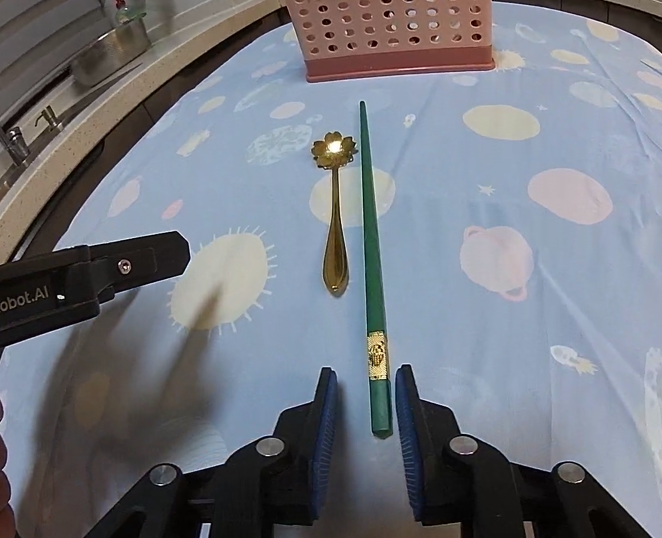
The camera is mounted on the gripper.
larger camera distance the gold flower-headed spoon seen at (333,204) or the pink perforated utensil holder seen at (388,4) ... The pink perforated utensil holder.
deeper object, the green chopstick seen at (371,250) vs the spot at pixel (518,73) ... The spot at pixel (518,73).
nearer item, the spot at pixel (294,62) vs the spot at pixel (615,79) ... The spot at pixel (615,79).
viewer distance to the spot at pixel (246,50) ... 0.498 m.
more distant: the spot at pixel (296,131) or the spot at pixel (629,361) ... The spot at pixel (296,131).
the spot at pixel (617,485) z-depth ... 0.074 m.
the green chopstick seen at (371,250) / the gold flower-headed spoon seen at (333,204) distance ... 0.044 m.
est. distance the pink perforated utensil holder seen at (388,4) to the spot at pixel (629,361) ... 0.305 m.
